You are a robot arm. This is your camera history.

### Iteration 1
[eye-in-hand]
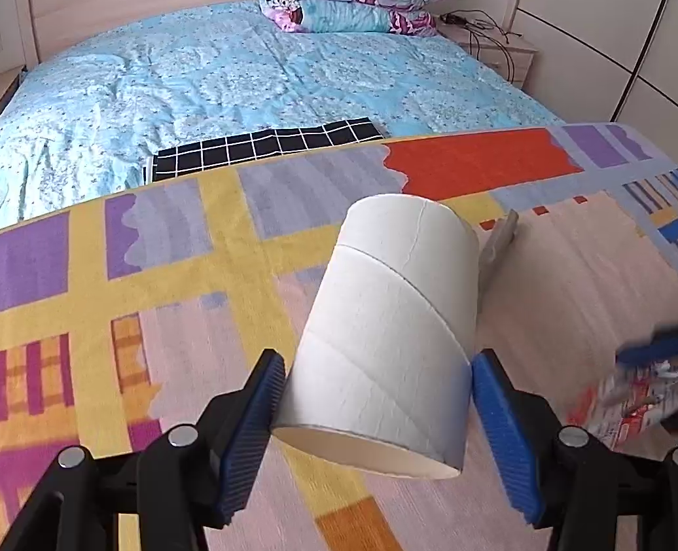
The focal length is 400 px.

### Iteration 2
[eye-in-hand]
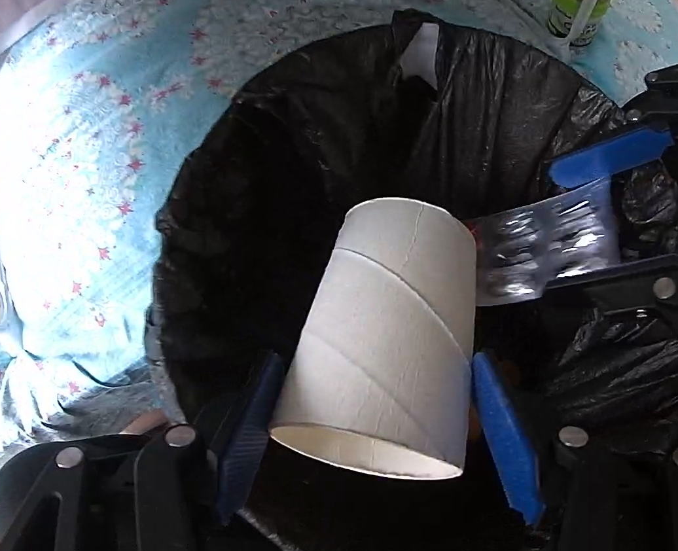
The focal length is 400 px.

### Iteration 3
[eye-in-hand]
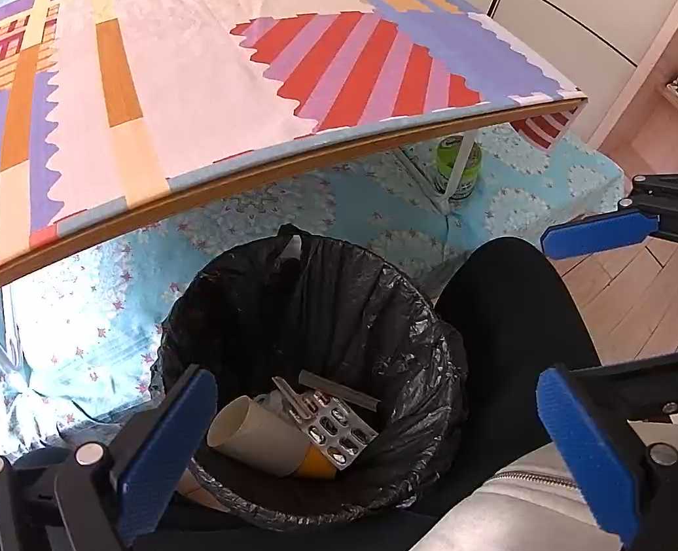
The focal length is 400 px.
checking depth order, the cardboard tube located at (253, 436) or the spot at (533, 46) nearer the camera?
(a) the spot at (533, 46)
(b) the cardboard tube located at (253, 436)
(b)
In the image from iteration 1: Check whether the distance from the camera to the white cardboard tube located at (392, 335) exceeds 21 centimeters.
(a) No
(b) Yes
(a)
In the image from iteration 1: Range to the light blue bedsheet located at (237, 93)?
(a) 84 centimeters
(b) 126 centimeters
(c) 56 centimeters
(a)
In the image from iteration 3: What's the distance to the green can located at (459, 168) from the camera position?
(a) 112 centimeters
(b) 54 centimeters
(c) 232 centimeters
(b)
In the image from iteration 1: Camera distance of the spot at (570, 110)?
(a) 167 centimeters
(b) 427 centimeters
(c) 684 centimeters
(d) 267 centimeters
(a)
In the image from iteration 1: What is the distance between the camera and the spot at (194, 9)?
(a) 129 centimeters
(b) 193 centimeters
(a)
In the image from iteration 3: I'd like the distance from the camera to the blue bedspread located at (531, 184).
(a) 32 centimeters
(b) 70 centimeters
(b)
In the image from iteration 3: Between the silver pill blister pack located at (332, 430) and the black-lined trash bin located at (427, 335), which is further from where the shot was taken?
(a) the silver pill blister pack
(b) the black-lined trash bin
(a)
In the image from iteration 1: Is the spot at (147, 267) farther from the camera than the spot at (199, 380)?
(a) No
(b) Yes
(b)
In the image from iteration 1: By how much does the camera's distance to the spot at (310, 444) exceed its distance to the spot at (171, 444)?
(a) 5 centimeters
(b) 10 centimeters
(a)
